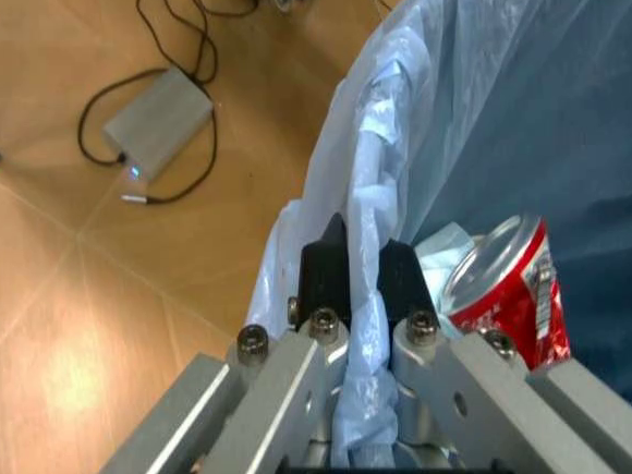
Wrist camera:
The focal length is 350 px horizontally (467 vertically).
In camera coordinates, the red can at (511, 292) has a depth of 170mm.
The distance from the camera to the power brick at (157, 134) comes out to 886mm.
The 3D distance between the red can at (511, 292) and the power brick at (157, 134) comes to 892mm.
